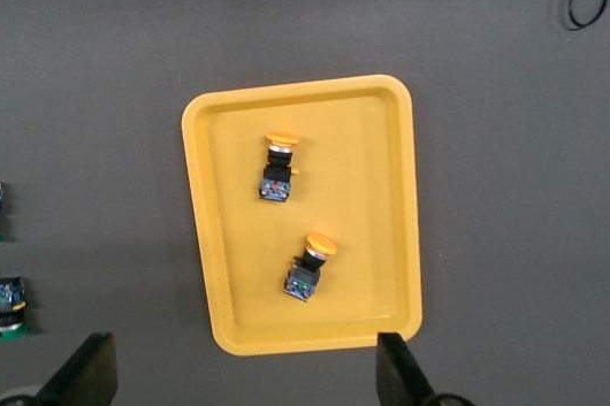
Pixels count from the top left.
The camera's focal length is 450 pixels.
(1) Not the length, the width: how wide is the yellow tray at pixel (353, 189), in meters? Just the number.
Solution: 0.263
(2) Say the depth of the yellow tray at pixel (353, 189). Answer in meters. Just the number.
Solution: 0.554
